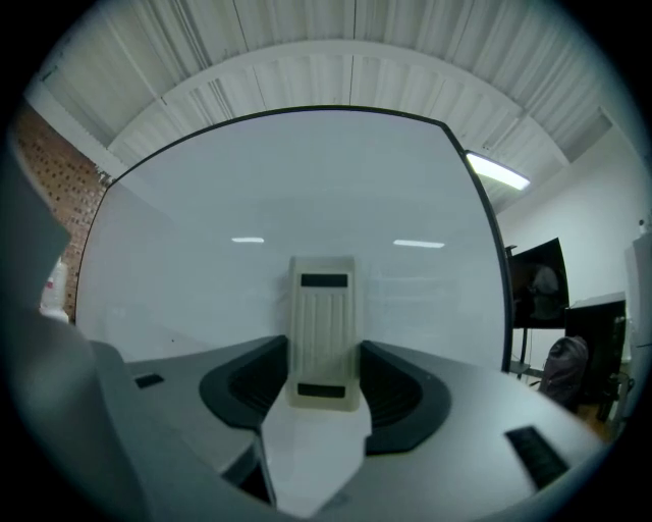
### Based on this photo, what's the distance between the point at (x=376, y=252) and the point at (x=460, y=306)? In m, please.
Around 0.11 metres.

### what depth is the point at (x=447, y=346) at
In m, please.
0.11 metres or so.

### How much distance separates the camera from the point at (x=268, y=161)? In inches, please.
I'd say 8 inches.

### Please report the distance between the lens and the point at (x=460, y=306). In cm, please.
12 centimetres from the camera.

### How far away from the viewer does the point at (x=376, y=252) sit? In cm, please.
Estimated at 14 centimetres.

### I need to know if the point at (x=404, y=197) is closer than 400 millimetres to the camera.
yes

